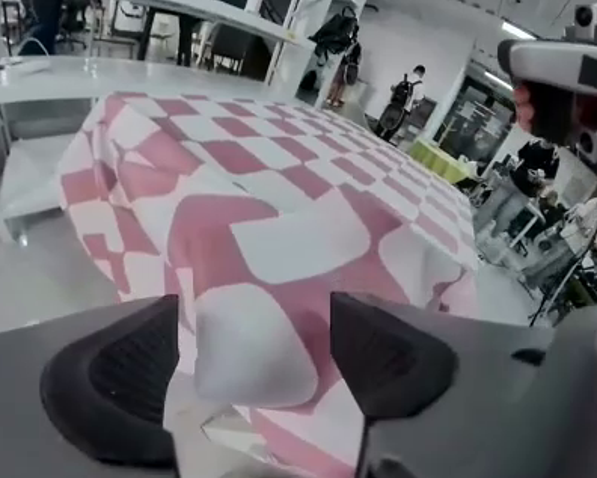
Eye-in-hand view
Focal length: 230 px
### Which sits closer to the camera, point (231, 121) or point (269, 181), in this frame?
Point (269, 181).

### What distance separates point (62, 222) from point (58, 128)? Report lengths in centimetres.
Approximately 62.7 centimeters.

### How much distance separates the camera from point (109, 59)? Report lengths in centimetres.
Approximately 69.3 centimeters.

### Which is farther away in this picture, point (217, 160) or point (62, 222)?
Point (62, 222).

### Of the two, point (258, 128) and point (58, 128), which one is farther back?
Point (58, 128).

### what is distance between point (217, 160) and point (258, 128)
Report lengths in centimetres.
Approximately 16.9 centimeters.

### Tell me how far it is between point (269, 181) and point (109, 59). Report lengths in centimetres.
Approximately 134.0 centimeters.

